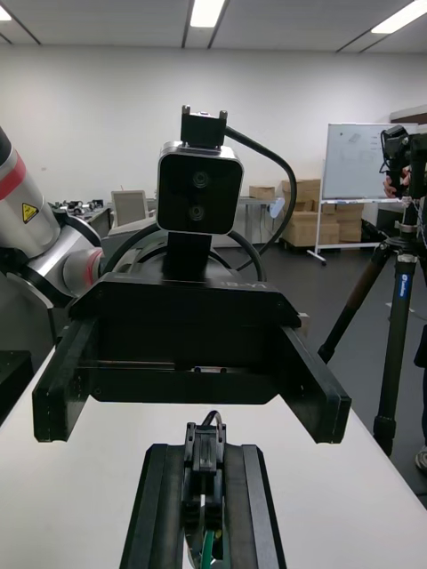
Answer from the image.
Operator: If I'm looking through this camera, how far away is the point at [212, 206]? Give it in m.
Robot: 0.18 m
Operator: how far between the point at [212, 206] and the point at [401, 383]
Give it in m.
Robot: 2.30 m
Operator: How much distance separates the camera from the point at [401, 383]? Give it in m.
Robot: 2.07 m
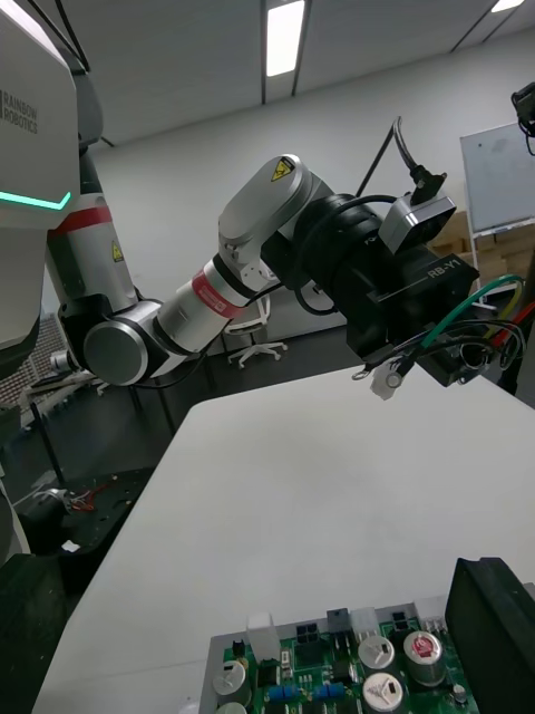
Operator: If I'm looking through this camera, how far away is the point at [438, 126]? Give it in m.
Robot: 4.47 m
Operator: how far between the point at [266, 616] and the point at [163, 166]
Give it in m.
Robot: 5.16 m
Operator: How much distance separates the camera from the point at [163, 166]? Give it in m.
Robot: 4.77 m
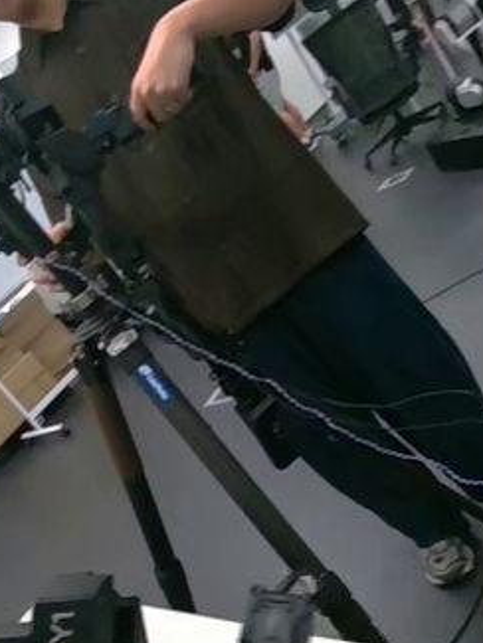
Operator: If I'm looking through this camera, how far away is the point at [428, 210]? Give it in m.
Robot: 4.01 m
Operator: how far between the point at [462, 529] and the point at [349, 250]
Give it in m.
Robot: 0.80 m
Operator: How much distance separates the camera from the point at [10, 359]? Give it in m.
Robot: 4.66 m
